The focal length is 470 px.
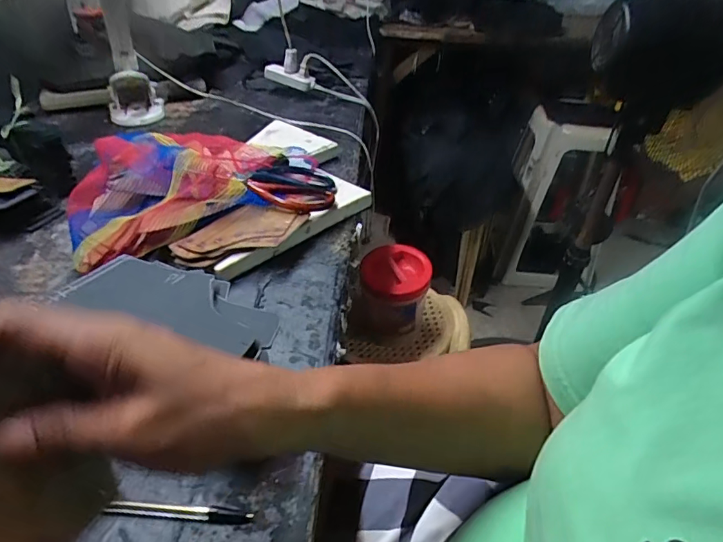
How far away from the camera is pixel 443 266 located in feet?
5.193

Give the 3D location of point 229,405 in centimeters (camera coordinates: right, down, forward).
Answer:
(-5.3, 5.4, 19.1)

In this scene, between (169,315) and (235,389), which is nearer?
(235,389)

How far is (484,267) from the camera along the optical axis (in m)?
1.661

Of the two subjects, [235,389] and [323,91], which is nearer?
[235,389]

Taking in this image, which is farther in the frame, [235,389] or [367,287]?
[367,287]

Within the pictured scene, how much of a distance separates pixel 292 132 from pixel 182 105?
0.262 m

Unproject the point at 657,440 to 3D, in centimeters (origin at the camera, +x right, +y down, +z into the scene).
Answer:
(10.3, 5.9, 16.5)

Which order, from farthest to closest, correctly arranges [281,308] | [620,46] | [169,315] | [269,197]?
[620,46] → [269,197] → [281,308] → [169,315]

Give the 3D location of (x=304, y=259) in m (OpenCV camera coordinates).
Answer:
(-0.062, -0.013, 0.513)

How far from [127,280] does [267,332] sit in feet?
0.375

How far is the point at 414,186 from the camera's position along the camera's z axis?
1.315 metres

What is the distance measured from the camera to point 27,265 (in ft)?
1.615

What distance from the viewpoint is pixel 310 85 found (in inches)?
34.55

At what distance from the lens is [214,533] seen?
11.34 inches

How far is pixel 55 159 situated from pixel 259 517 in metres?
0.512

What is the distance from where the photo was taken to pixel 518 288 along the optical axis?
5.601 ft

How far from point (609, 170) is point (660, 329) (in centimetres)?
76.9

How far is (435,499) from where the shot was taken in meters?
0.361

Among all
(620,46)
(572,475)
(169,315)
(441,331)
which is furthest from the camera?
(441,331)

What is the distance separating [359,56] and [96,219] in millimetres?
813

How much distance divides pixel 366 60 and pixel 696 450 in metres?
1.149

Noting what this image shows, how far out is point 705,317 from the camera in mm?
178
